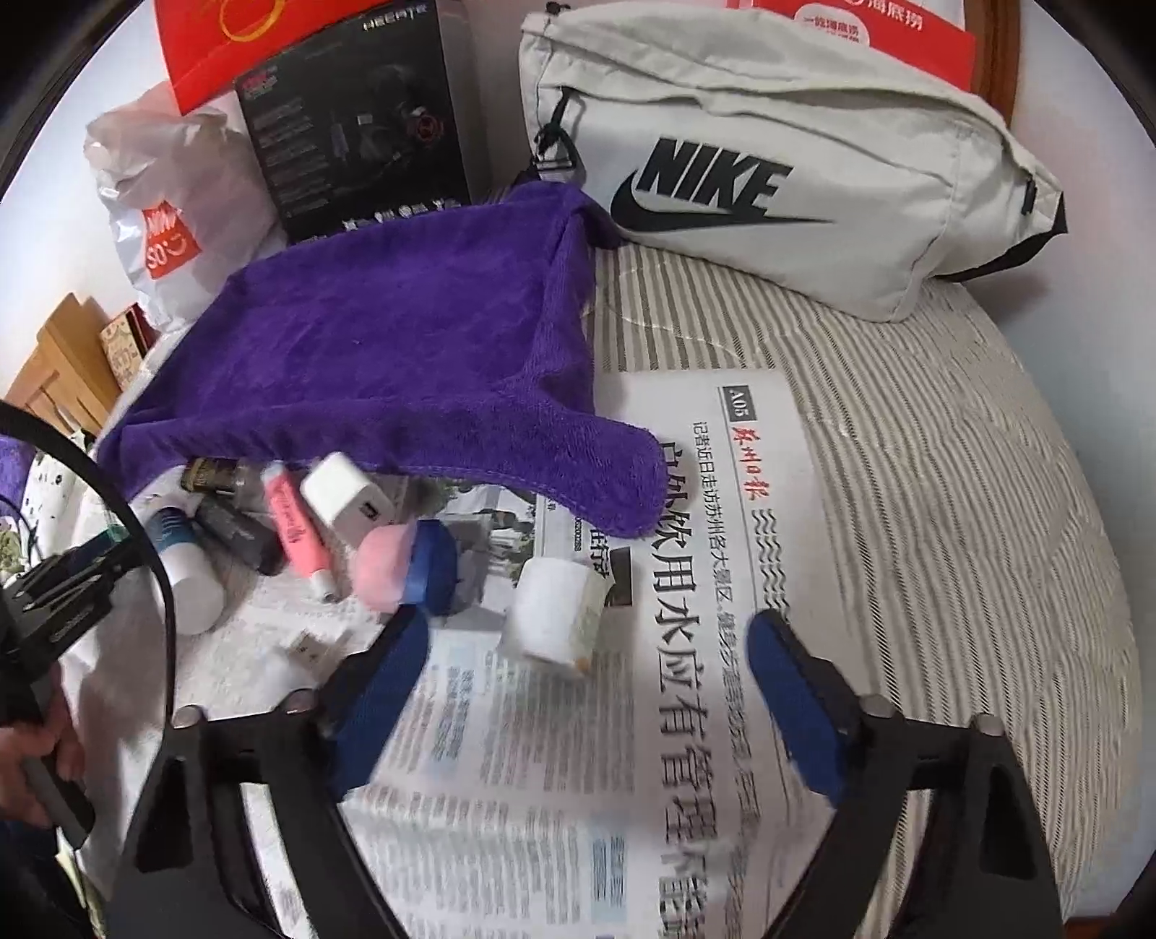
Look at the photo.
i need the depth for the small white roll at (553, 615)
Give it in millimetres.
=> The distance between the lens and the small white roll at (553, 615) is 130 mm.
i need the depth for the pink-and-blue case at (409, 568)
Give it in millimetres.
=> The distance between the lens and the pink-and-blue case at (409, 568) is 143 mm.
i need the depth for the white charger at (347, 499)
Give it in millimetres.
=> The distance between the lens and the white charger at (347, 499) is 152 mm.
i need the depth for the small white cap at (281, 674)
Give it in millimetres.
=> The distance between the lens and the small white cap at (281, 674) is 119 mm.
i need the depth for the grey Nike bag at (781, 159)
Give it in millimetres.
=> The distance between the lens and the grey Nike bag at (781, 159) is 179 mm.
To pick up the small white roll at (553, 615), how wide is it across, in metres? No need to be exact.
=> The true width of the small white roll at (553, 615) is 0.03 m.
